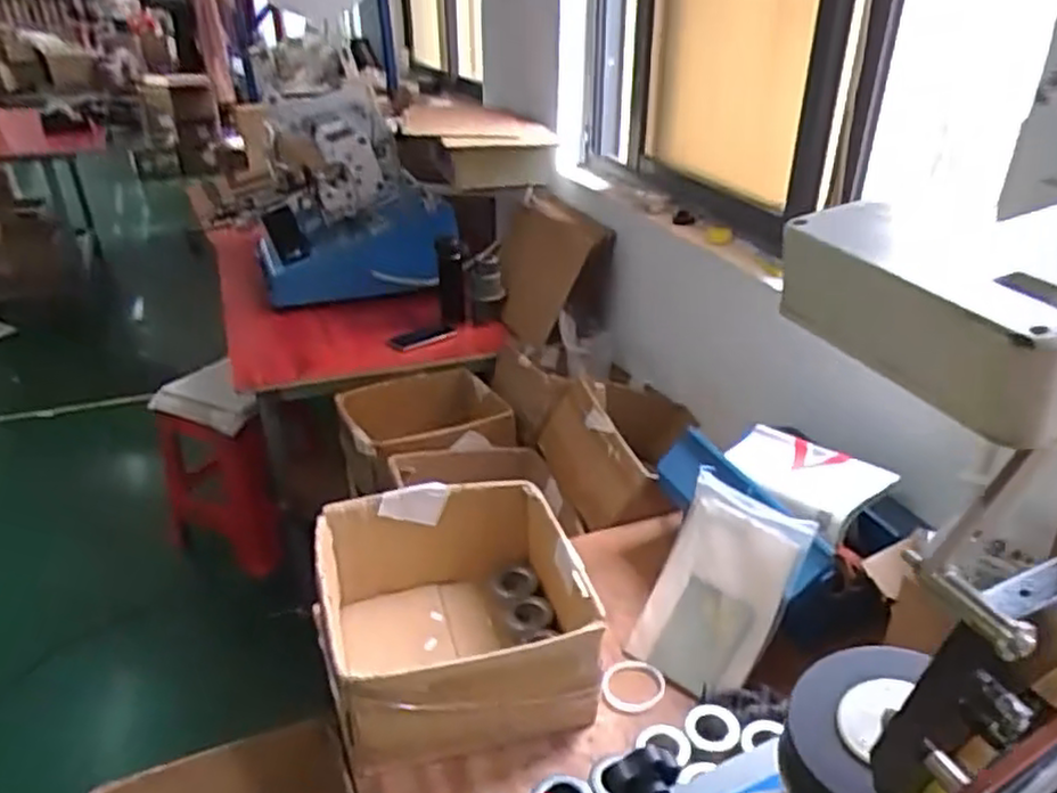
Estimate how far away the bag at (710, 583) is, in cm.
110.4
